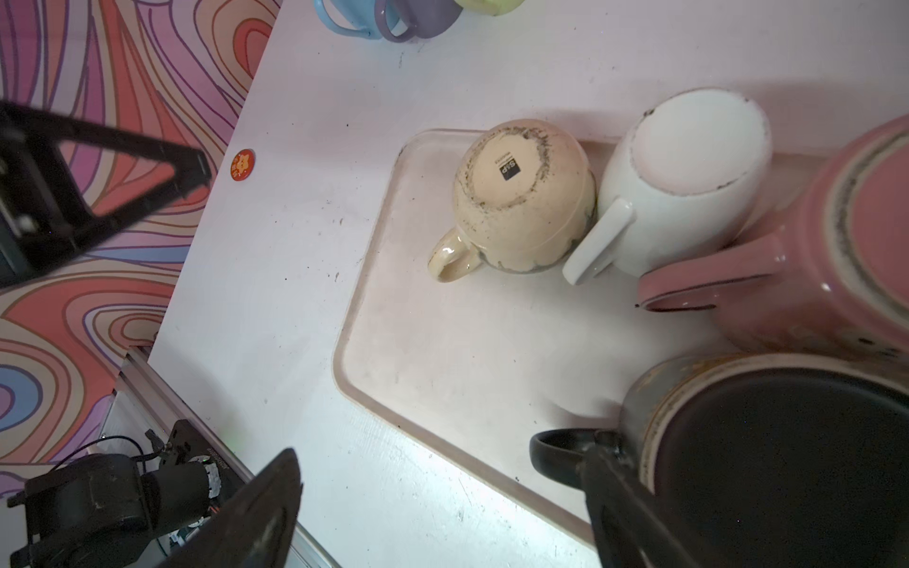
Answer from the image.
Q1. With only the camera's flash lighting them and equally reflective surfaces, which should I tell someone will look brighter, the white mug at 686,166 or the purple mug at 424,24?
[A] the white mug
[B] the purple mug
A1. [A] the white mug

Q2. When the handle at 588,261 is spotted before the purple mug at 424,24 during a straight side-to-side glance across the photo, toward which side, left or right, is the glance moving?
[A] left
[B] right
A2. [A] left

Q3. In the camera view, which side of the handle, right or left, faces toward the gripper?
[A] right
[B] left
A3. [B] left

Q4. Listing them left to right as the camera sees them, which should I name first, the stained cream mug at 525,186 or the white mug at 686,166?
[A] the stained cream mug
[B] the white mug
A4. [A] the stained cream mug

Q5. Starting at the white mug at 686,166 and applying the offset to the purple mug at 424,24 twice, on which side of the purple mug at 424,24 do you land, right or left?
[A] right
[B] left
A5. [B] left

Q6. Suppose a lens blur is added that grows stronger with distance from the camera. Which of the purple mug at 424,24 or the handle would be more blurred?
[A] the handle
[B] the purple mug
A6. [B] the purple mug

